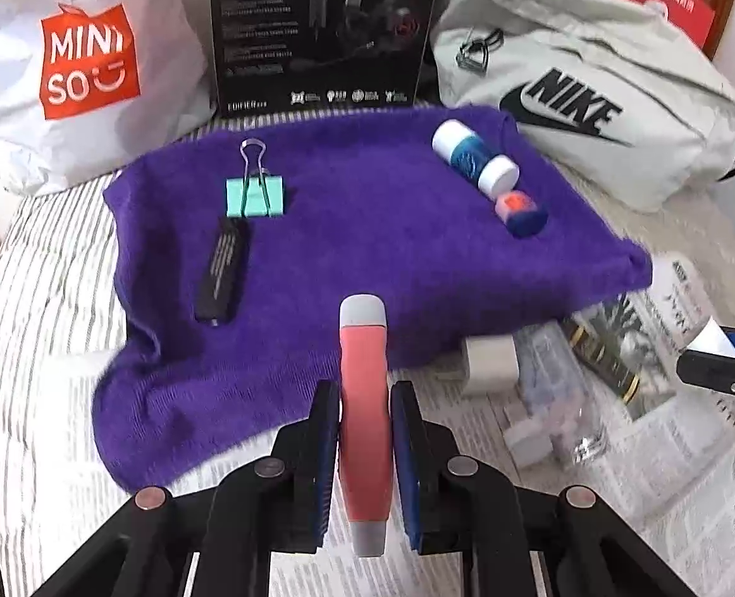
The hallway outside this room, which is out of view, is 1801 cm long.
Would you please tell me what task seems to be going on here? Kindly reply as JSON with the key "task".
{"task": "using a gripper to pick up or place a long pink object near a purple towel"}
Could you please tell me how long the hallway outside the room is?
1801 cm
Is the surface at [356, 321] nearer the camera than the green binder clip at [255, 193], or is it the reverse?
The surface at [356, 321] is nearer the lens.
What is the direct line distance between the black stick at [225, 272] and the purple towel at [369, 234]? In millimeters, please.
About 102 mm, straight-line.
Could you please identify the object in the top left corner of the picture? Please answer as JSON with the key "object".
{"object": "white Miniso bag"}
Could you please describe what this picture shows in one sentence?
A gripper holds a long pink object with pale ends in front of a purple towel with several small items on it, surrounded by newspaper, bags and a black box.
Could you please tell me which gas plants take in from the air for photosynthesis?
Carbon dioxide
